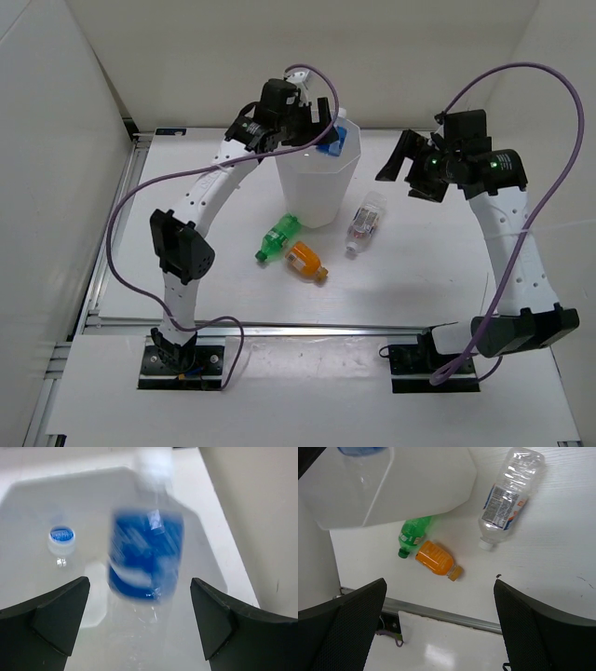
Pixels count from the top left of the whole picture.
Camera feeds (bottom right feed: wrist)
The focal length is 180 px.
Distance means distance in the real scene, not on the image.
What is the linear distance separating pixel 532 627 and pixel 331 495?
0.338 meters

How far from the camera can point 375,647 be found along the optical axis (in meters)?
0.782

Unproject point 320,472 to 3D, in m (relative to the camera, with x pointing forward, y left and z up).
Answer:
(0.290, 0.203, 0.143)

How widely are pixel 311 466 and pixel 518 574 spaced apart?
1.428ft

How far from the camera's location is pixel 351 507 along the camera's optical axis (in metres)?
0.307

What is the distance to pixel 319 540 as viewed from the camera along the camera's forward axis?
2.630 feet

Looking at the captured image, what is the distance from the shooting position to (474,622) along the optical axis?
50.3cm

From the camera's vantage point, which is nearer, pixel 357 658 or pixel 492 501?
pixel 357 658

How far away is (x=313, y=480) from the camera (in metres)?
0.281

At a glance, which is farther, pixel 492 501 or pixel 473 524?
pixel 473 524

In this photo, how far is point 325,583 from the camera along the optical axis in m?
0.838

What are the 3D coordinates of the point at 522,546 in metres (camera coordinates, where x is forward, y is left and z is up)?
(0.397, -0.165, 0.032)

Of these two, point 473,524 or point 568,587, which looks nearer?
point 568,587

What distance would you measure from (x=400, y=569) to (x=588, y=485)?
51.8cm

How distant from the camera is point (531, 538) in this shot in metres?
0.384

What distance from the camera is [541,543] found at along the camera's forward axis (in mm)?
376

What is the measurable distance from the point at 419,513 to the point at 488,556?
0.698ft
